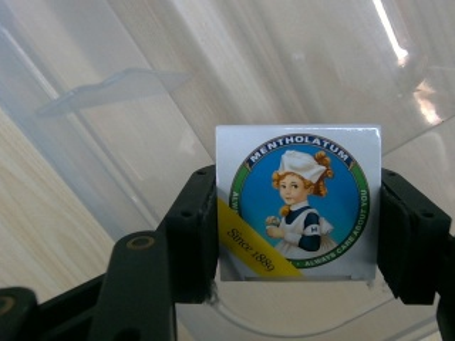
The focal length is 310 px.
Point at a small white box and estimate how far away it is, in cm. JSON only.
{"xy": [299, 171], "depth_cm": 8.3}
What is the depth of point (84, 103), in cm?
15.7
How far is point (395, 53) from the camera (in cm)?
16.8
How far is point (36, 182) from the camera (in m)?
0.166
